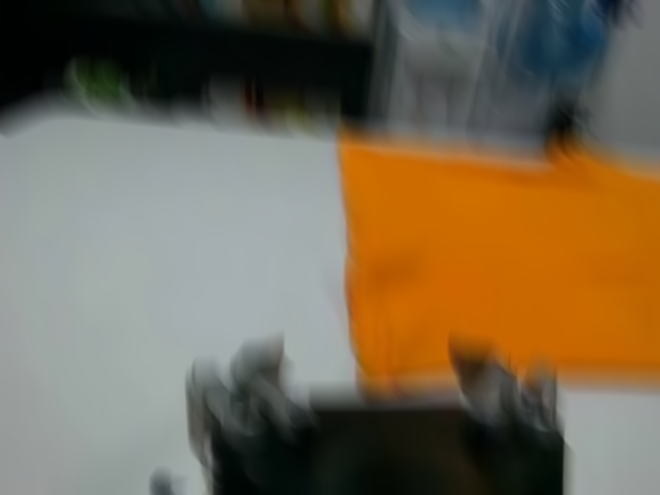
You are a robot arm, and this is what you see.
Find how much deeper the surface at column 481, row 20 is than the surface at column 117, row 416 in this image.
57.7 in
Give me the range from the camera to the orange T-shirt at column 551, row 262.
16.2 in
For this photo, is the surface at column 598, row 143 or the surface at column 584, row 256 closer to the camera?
the surface at column 584, row 256
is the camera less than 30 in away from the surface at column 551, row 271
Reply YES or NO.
YES
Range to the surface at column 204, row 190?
19.6 in
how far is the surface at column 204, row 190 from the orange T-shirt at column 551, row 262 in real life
14.5 in
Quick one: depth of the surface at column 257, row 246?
16.0 in
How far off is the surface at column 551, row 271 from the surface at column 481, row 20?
65.0 in
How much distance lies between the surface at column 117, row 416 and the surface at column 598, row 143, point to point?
90.1 in
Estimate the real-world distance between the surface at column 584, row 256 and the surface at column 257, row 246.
12.7 in
